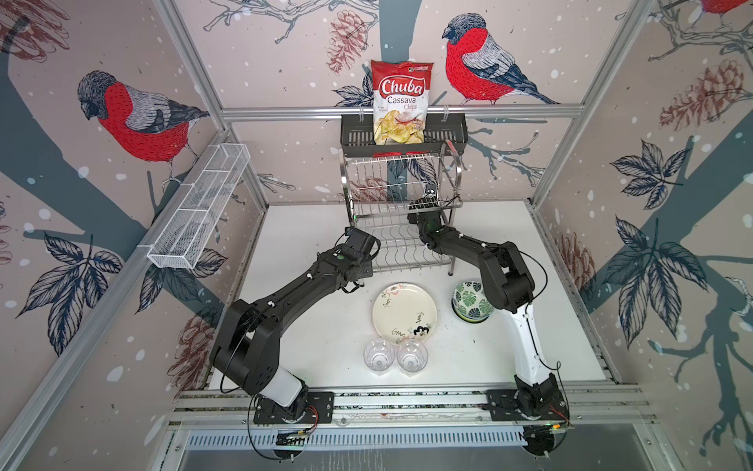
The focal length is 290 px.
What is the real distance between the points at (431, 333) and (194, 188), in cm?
78.5
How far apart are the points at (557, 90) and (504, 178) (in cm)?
37.1
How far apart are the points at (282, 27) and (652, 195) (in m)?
1.069
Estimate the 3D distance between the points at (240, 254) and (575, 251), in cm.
125.5
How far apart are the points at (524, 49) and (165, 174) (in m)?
1.071
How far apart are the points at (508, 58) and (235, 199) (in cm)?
104.0
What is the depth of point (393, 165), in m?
1.148
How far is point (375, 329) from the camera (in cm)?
84.9
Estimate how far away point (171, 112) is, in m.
0.769
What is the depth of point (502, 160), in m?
1.135
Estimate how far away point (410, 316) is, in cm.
87.9
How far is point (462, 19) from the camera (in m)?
0.788
